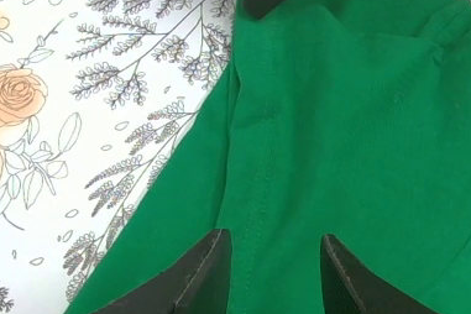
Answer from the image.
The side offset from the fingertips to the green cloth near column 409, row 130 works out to 2.8 in right.
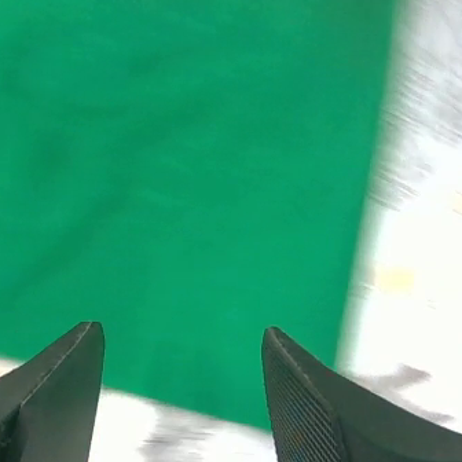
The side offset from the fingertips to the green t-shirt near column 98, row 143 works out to 1.5 in left.
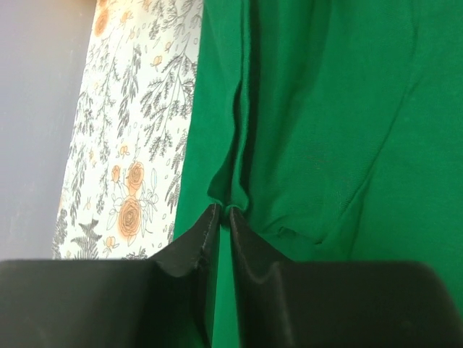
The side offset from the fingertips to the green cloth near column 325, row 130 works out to 2.1 in right.
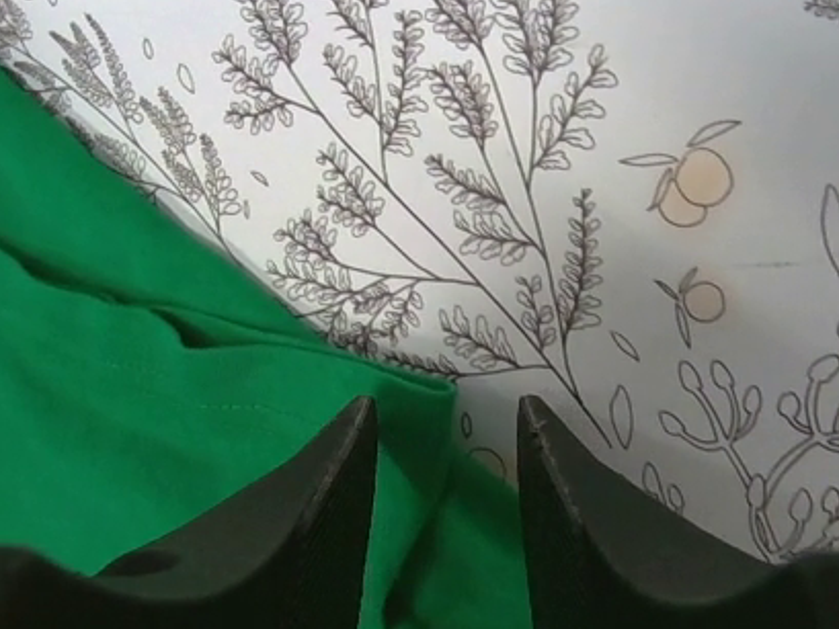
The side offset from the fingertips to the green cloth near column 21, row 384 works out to 4.4 in left.
